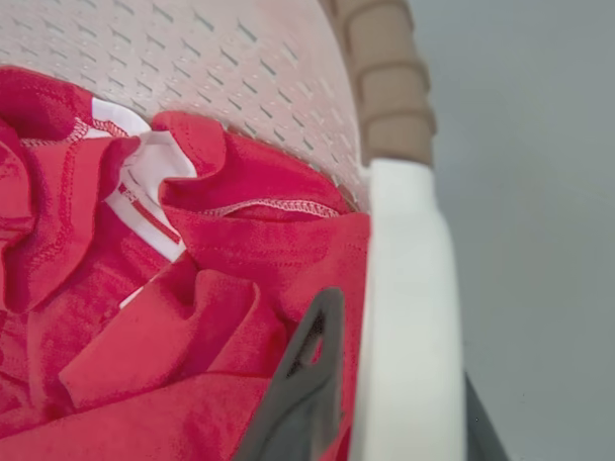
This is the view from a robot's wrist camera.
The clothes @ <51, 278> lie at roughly 17.7 centimeters from the camera.
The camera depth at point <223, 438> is 13.0 centimeters.
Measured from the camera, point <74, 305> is 17.7 centimeters away.
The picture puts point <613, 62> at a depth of 16.1 centimeters.
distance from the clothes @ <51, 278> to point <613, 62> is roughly 20.4 centimeters
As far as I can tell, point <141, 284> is 17.5 centimeters from the camera.
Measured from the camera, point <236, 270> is 15.8 centimeters away.
